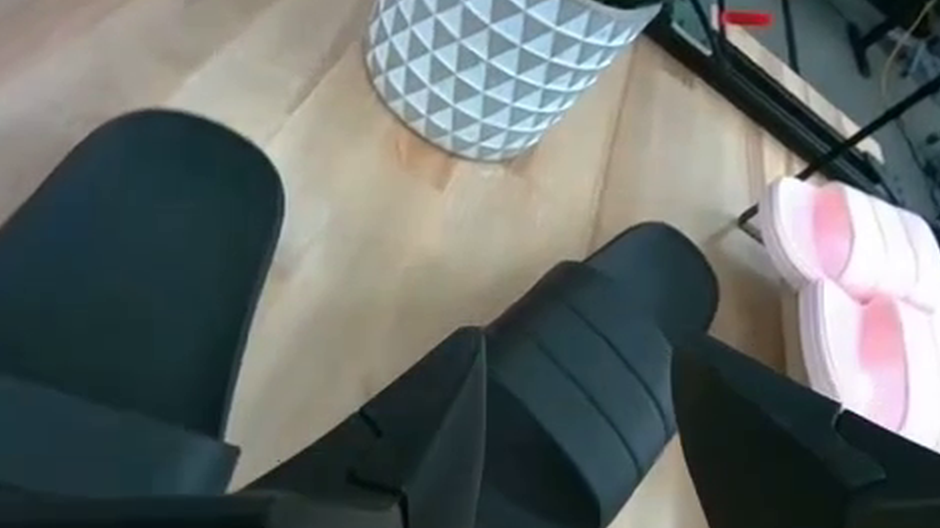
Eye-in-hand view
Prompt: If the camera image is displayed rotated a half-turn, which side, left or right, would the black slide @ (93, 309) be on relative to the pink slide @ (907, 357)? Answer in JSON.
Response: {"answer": "right"}

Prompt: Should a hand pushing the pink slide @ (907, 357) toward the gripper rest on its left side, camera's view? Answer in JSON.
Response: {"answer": "no"}

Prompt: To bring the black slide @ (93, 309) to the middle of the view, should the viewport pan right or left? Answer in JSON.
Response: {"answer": "left"}

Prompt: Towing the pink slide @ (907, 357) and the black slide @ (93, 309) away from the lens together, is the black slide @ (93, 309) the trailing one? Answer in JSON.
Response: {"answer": "yes"}

